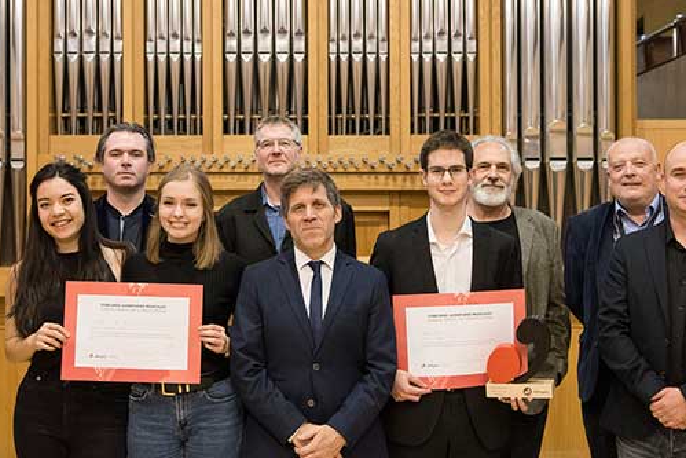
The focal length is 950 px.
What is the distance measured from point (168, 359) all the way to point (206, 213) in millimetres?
458

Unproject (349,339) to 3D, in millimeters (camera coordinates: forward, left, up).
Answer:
(2767, -20, -320)

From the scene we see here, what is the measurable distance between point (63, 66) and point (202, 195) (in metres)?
2.98

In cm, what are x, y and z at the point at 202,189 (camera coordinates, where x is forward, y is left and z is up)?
(290, 43, 12)

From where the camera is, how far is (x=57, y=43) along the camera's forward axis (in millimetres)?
5466

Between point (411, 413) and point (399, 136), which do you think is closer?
point (411, 413)

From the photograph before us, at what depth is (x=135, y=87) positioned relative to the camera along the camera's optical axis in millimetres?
5463

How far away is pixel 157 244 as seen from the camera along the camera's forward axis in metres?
2.90

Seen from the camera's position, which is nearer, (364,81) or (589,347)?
(589,347)

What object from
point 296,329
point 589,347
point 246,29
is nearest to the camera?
point 296,329

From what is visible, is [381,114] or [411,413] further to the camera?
[381,114]

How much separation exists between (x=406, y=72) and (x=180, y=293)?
120 inches

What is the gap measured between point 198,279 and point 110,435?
538 mm

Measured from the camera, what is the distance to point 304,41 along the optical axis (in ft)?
18.1

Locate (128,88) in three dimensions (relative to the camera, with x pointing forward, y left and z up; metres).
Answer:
(5.45, 1.23, 0.80)

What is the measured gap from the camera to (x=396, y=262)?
118 inches

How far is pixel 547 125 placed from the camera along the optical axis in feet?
18.3

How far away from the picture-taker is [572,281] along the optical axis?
3.68 metres

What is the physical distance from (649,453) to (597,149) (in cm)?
299

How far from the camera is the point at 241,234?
3525 millimetres

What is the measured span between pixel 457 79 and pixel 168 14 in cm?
170

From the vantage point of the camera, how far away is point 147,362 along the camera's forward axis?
109 inches

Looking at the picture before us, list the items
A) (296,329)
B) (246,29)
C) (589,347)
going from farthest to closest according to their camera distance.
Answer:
(246,29), (589,347), (296,329)
